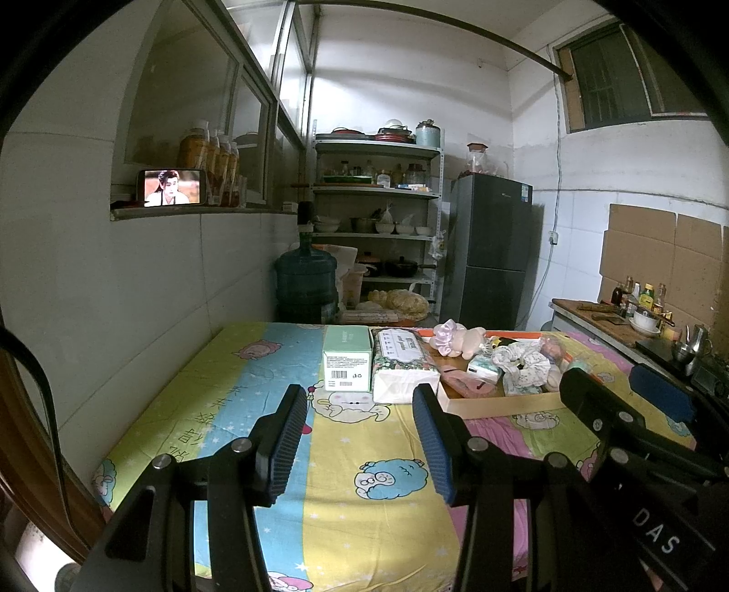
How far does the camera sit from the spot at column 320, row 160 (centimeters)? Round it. 207 centimeters
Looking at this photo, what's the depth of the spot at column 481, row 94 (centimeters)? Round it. 190 centimeters
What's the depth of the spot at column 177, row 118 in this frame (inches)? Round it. 15 inches
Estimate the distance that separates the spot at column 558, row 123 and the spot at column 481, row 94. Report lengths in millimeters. 913 millimeters
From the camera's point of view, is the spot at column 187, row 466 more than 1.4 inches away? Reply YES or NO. YES
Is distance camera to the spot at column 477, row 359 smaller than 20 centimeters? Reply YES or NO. NO
